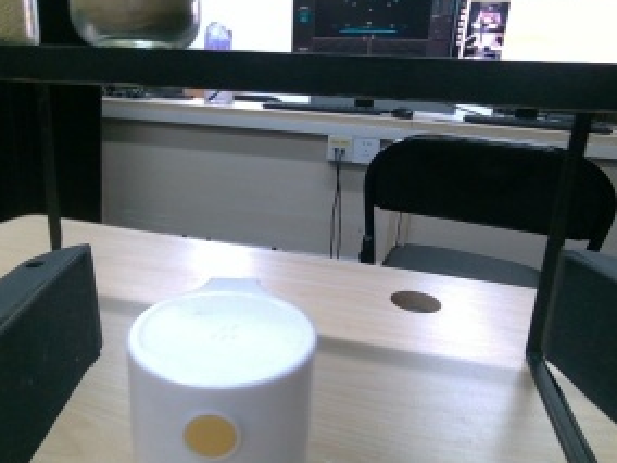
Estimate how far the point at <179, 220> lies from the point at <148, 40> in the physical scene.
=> 160 cm.
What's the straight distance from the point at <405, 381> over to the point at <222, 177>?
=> 140 cm.
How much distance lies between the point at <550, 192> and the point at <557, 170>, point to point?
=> 5 cm.
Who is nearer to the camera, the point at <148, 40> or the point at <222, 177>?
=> The point at <148, 40>.
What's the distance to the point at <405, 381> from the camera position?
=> 35 cm.
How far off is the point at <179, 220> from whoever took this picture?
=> 175 cm.
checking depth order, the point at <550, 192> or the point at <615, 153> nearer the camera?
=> The point at <550, 192>.
